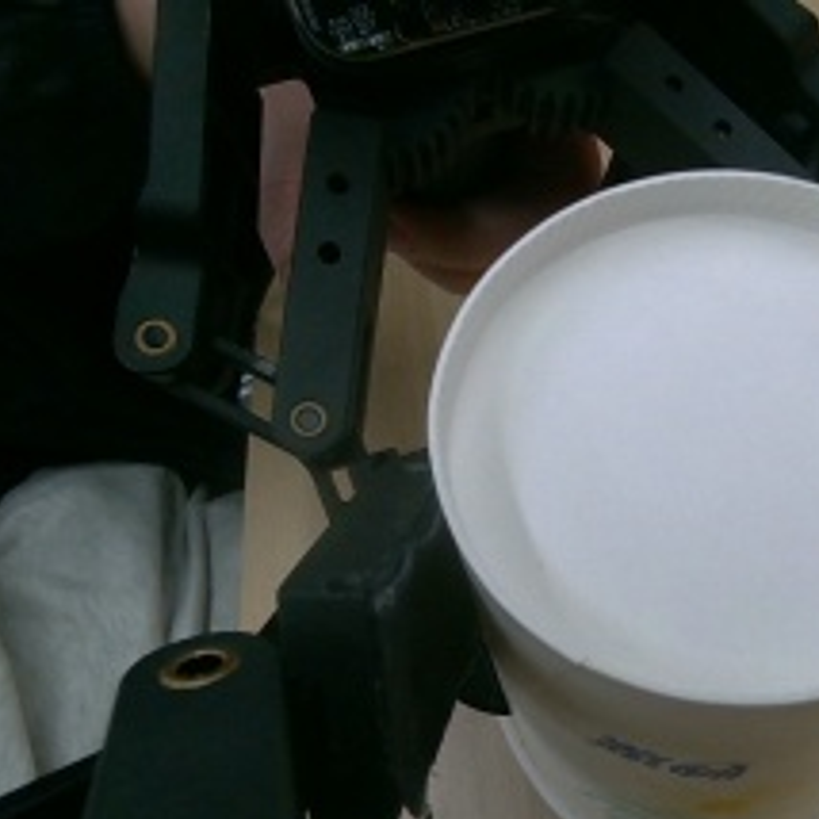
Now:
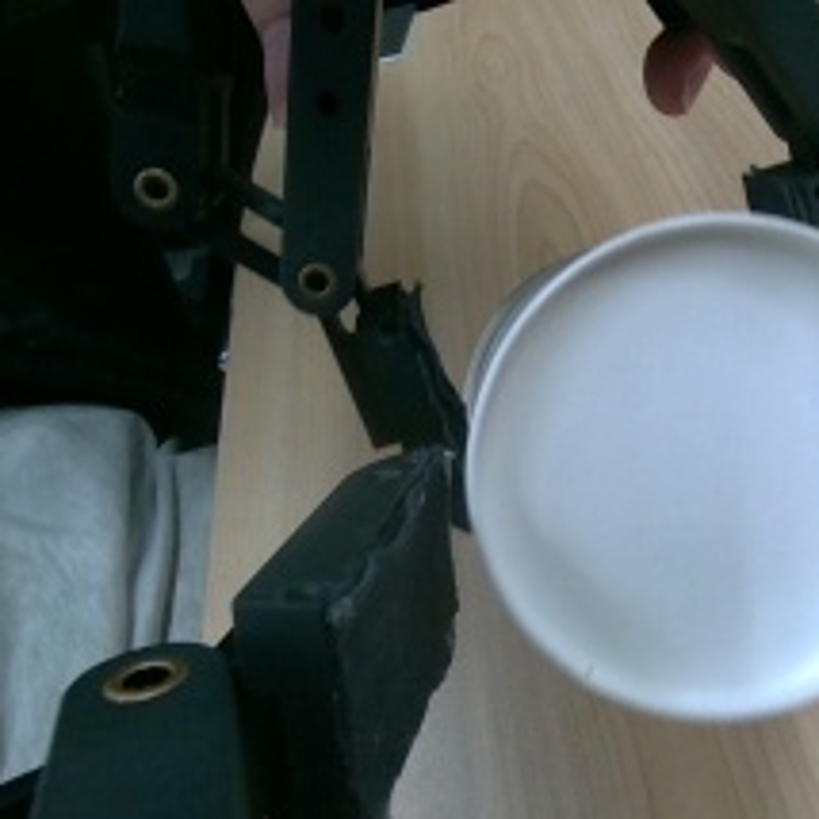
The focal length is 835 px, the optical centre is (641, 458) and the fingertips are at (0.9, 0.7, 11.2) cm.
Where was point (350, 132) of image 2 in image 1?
[351, 281]
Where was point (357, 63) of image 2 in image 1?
[362, 220]
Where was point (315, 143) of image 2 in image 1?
[315, 290]
